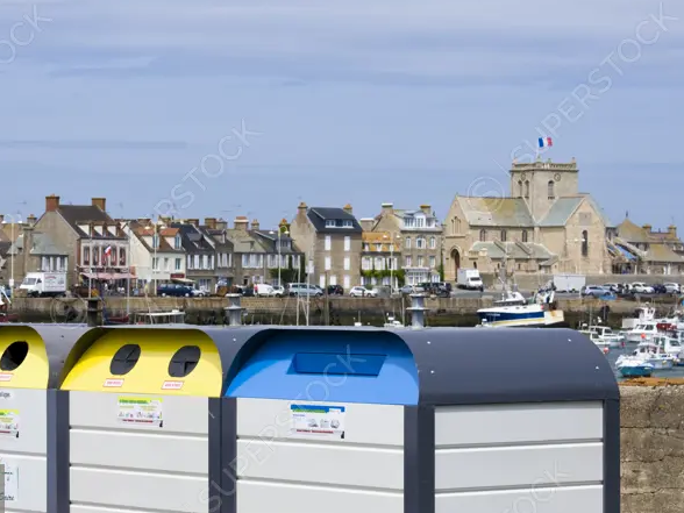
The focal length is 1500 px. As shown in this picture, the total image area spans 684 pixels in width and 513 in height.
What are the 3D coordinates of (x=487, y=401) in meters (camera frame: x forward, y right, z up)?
(10.11, 0.97, -0.97)

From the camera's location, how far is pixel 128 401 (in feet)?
36.9

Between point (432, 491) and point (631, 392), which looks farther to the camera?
point (631, 392)

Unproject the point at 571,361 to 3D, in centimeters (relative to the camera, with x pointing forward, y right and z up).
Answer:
(1061, 160, -73)

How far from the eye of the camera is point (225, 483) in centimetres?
1069

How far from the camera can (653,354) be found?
2717 inches

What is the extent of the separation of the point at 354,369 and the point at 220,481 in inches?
50.7

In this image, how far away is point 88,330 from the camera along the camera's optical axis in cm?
1171

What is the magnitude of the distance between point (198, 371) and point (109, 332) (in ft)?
3.59

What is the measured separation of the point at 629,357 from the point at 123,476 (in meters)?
58.1

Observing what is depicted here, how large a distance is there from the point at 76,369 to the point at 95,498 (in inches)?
41.4

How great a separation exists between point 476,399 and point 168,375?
2480mm

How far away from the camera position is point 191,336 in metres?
11.3

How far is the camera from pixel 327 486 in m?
10.3

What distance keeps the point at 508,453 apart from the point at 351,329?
136cm

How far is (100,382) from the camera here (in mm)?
11495

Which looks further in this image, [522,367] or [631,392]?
[631,392]

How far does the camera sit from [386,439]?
10.0 metres

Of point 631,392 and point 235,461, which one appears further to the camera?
point 631,392

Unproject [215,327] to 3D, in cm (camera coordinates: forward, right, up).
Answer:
(1153, -97, -55)

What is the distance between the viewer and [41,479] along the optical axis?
1159 cm
